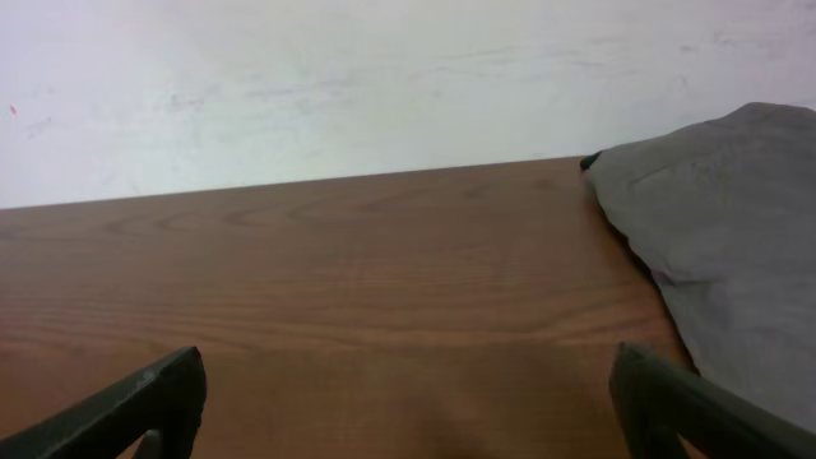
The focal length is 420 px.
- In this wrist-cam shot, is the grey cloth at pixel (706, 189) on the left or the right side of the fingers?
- right
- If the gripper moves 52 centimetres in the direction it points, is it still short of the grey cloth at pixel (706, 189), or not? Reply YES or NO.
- NO
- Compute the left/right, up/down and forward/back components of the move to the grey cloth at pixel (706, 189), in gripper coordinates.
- 27.2 centimetres to the right, 5.1 centimetres down and 28.3 centimetres forward
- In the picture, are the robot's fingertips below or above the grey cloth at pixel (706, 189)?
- below
